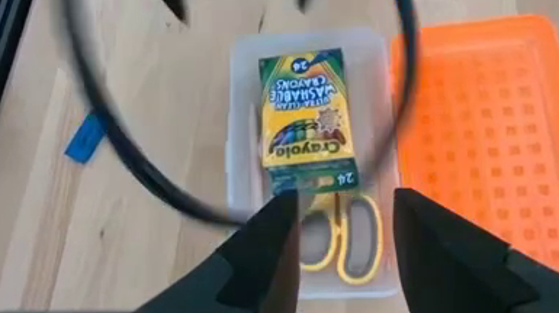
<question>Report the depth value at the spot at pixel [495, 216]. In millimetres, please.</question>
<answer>366 mm</answer>
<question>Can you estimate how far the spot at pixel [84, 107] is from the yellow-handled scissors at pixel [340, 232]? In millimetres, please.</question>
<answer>254 mm</answer>
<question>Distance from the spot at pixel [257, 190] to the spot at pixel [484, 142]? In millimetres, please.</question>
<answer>192 mm</answer>
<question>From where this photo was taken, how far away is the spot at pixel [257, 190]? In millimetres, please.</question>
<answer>392 mm</answer>
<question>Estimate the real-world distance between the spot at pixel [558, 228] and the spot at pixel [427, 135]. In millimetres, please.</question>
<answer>122 mm</answer>
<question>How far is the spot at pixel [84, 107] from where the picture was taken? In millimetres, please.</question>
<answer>433 mm</answer>
